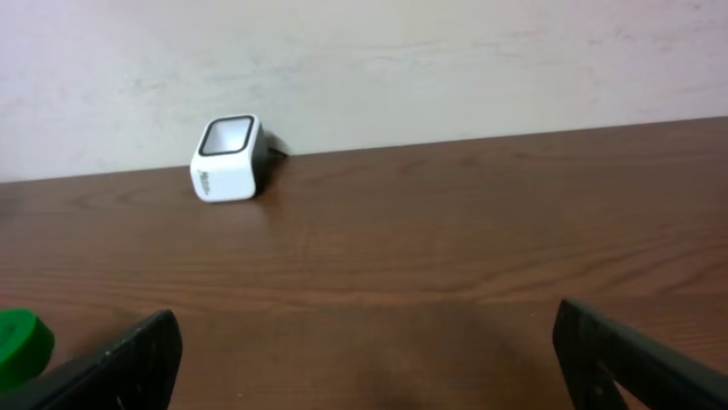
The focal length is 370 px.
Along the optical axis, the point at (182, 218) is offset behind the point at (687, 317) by 8.7in.
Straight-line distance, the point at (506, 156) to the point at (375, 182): 7.3in.
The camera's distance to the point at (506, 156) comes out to 20.1in.
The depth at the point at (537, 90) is 20.6in.
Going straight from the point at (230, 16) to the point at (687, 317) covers 23.3in.
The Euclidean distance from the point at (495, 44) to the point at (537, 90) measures 3.6in.
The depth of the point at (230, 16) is 20.0in.
